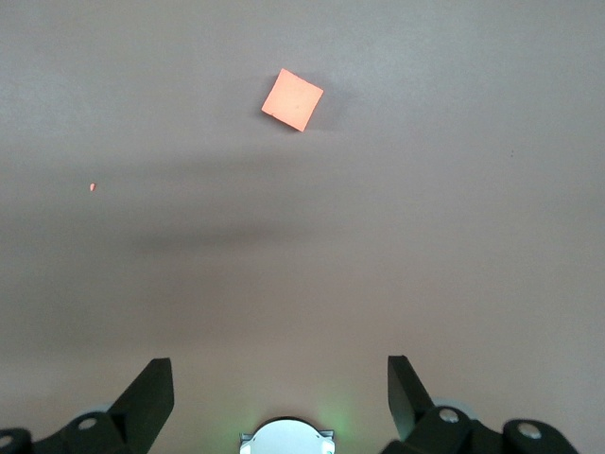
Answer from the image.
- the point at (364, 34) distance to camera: 0.506 m
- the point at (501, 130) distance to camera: 0.543 m
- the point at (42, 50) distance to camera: 0.511 m
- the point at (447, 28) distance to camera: 0.503 m
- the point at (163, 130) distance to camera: 0.543 m
